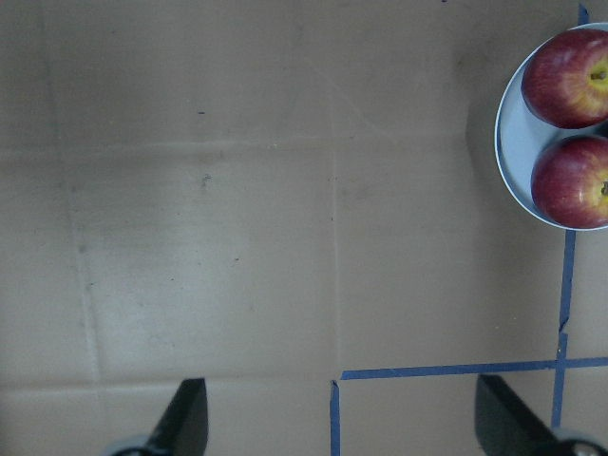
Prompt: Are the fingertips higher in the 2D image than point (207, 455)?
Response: Yep.

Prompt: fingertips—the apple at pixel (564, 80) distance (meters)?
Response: 0.307 m in a straight line.

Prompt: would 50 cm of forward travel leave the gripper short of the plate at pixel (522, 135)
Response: Nope

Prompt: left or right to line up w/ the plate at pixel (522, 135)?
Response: For the plate at pixel (522, 135), it's right.

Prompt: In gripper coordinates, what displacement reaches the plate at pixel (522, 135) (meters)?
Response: Shift 0.184 m to the right, 0.118 m up and 0.258 m forward.

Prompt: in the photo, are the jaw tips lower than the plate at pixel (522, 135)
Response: Yep.

